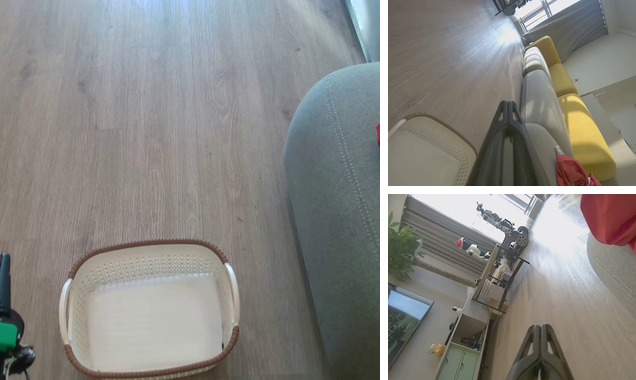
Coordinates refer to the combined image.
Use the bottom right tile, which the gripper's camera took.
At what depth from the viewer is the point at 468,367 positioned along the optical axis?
6.212 ft

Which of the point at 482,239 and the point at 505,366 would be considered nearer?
the point at 505,366

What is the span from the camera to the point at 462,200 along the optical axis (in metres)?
3.77

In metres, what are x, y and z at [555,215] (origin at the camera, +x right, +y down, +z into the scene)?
(0.514, -0.830, 2.259)

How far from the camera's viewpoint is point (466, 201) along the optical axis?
3.78m

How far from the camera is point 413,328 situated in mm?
2318

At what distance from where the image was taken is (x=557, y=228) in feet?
6.43

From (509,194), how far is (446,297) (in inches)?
86.77

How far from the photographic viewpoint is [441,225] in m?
3.77

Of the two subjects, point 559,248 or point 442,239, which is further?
point 442,239

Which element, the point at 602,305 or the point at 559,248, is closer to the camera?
the point at 602,305

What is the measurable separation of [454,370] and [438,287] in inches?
63.64

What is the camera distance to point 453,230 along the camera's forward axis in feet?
12.44

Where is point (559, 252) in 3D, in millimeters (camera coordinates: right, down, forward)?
(396, -285, 1584)

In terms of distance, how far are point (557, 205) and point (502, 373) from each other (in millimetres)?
1985

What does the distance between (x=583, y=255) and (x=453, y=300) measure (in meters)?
2.30

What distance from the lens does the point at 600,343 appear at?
690mm
